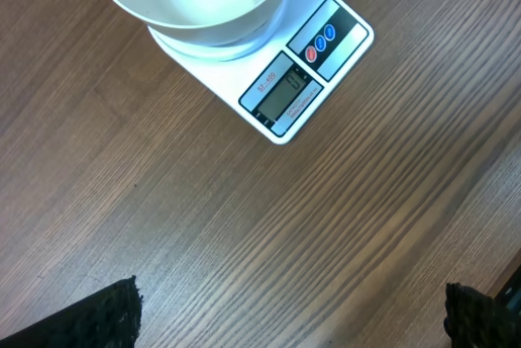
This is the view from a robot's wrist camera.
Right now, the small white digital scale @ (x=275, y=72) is 265 millimeters from the gripper tips.
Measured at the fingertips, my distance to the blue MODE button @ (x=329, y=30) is 293 millimeters.
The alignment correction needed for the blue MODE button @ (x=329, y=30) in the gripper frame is 30 millimeters right and 65 millimeters up.
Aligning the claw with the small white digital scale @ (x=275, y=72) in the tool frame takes 24 millimeters left and 28 millimeters up.
